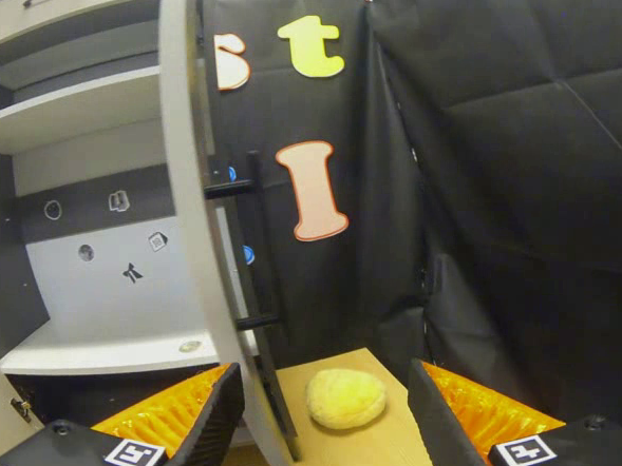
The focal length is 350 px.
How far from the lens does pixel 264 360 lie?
444 millimetres

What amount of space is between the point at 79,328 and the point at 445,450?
75.1cm

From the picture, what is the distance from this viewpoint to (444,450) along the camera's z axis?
0.083 metres

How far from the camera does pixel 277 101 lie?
902mm

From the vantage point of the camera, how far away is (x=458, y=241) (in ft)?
2.969

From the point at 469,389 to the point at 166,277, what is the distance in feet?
2.063

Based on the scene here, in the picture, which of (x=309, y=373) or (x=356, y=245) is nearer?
(x=309, y=373)

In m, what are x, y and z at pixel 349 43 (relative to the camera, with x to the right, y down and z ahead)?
(0.121, -0.717, 0.961)

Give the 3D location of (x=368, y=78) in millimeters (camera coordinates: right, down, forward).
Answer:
(182, -571, 985)

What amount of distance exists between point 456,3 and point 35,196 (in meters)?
1.054

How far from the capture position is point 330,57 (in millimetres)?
946

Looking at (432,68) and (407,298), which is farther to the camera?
(407,298)

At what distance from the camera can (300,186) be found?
0.946m

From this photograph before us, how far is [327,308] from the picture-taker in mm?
1020

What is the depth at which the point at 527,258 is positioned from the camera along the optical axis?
0.644 meters

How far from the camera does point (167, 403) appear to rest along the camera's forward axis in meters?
0.101

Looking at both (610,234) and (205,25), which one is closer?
(205,25)

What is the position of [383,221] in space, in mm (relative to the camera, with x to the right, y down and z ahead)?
(225, -38, 1025)

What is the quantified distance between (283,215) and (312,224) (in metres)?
0.090

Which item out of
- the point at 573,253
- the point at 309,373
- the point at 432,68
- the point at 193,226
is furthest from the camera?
the point at 309,373

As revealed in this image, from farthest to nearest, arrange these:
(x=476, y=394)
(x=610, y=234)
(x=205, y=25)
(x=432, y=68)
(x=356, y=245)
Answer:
(x=356, y=245) > (x=432, y=68) > (x=610, y=234) > (x=205, y=25) > (x=476, y=394)

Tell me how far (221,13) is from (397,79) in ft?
2.015

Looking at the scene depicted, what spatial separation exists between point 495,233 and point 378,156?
0.454m
